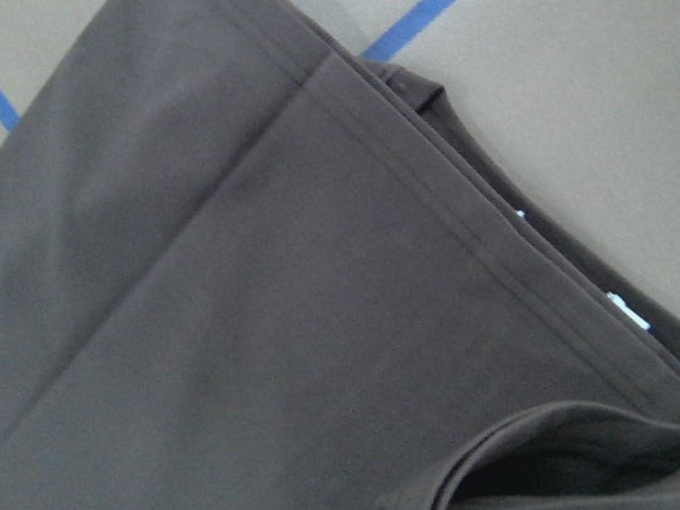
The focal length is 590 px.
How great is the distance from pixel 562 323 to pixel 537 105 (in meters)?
0.088

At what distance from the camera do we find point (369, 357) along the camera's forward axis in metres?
0.250

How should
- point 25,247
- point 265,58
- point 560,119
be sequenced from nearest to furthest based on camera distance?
point 560,119, point 265,58, point 25,247

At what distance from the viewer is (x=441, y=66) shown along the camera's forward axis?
24.0cm

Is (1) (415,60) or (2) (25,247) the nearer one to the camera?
(1) (415,60)

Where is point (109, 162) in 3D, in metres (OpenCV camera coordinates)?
(-0.106, -0.043, 0.273)

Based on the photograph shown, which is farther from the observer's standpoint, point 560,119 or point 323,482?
point 323,482

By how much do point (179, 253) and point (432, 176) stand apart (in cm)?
12.0

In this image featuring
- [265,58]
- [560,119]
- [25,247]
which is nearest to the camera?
[560,119]

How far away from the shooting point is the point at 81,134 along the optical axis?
0.279m

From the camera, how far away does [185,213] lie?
265mm

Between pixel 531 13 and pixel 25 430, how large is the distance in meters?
0.306

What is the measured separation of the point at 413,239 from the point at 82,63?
7.02 inches

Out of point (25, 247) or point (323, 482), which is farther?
point (25, 247)

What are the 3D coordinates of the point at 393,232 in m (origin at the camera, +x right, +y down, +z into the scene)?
(0.022, -0.010, 0.243)

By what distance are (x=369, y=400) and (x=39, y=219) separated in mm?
179

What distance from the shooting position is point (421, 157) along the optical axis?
239 mm

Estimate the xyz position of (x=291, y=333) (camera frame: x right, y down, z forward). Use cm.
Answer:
(-2.1, 3.5, 26.0)

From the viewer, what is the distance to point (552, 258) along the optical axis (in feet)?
0.755

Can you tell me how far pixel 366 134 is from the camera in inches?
9.62

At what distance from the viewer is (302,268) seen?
25.8 centimetres

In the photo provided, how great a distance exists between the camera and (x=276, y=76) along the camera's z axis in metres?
0.252

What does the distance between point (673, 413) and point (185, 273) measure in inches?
8.20
